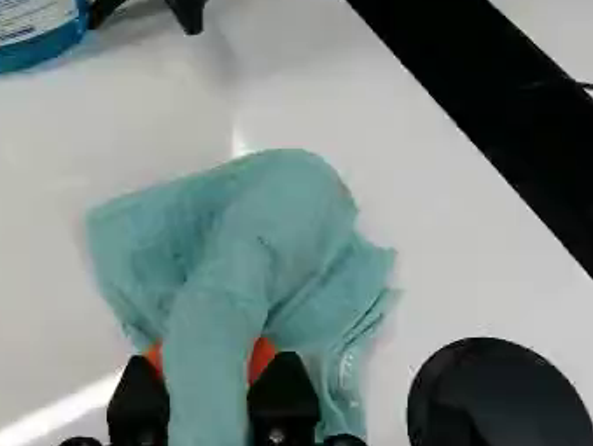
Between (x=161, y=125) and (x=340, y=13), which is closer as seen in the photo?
(x=161, y=125)

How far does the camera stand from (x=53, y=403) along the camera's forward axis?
0.178 metres

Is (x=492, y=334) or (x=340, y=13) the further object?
(x=340, y=13)

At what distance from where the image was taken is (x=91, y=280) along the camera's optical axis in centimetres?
20.9

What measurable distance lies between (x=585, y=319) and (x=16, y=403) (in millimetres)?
300

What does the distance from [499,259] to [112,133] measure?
0.239 metres

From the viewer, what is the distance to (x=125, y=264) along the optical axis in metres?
0.195

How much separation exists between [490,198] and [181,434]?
234 millimetres

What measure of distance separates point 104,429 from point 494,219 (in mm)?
244

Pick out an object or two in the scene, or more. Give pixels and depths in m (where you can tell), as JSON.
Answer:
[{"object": "round black disc", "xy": [502, 438], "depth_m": 0.212}, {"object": "bunched green towel", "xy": [242, 263]}]

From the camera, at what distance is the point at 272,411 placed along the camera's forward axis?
121 mm

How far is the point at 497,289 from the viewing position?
0.821 feet

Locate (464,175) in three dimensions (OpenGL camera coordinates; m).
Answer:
(0.098, 0.027, -0.281)

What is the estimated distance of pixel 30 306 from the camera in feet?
0.644

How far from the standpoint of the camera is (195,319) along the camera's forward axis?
12.6 cm

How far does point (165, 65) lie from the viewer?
0.927 ft

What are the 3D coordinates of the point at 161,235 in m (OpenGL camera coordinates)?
(-0.065, -0.006, -0.194)

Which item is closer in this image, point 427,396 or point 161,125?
point 427,396
